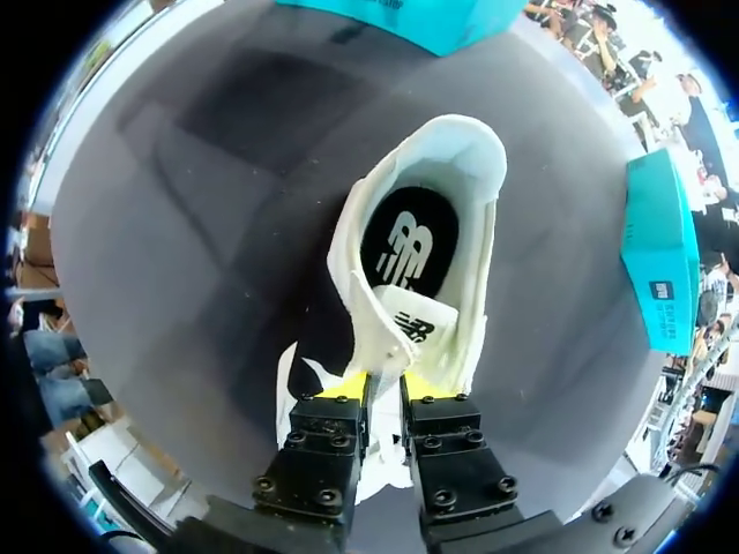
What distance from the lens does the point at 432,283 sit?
15.5 cm

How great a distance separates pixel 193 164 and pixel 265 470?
1.074ft

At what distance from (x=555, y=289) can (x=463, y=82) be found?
27.8 centimetres

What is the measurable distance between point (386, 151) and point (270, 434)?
288 mm

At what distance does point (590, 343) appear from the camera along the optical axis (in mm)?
249

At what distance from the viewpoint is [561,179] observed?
239 mm

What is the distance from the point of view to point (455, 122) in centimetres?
8.4

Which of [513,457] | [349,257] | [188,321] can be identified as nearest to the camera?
[349,257]

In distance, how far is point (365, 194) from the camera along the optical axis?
0.104m

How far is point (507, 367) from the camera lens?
0.725 ft

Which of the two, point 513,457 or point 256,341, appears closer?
point 256,341

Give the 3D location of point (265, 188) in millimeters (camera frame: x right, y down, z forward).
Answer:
(-105, -83, 181)

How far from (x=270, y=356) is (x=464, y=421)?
16.7cm

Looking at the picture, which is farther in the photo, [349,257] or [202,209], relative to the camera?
[202,209]

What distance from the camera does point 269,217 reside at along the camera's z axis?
0.183 meters

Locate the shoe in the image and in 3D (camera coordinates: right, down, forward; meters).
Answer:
(426,208), at (0.027, -0.051, 0.156)

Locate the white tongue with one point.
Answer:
[407,327]

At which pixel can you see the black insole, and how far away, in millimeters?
(407, 244), 159 millimeters

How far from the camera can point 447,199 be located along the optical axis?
14.5 centimetres

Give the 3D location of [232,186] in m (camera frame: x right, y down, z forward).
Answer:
(-0.139, -0.088, 0.176)
